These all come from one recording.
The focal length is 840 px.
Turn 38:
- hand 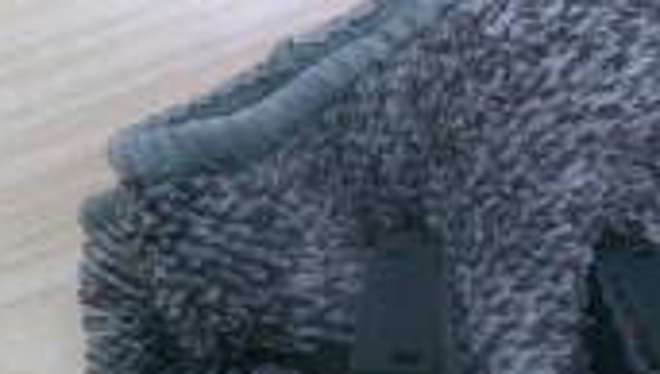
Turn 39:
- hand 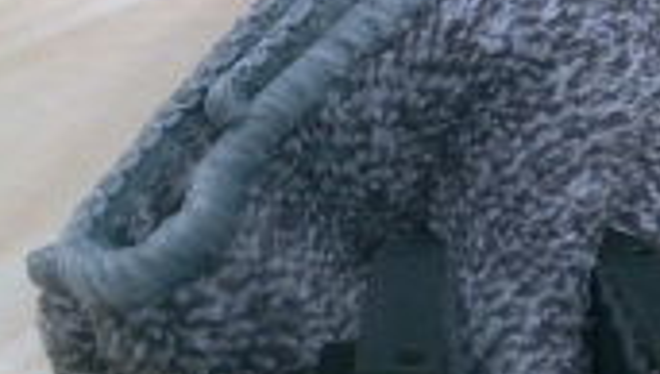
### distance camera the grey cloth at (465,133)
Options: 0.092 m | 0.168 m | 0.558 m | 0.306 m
0.092 m

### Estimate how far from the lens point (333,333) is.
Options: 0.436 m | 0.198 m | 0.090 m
0.090 m

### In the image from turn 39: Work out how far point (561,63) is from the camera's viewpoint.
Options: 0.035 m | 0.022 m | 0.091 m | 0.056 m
0.091 m

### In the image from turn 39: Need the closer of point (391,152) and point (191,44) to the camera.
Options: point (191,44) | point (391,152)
point (391,152)

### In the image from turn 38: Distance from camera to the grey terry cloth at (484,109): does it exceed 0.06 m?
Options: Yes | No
Yes

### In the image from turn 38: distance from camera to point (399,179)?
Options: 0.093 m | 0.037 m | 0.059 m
0.093 m

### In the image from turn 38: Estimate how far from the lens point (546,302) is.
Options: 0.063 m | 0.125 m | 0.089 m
0.089 m

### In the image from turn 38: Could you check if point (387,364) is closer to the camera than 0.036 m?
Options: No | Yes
No

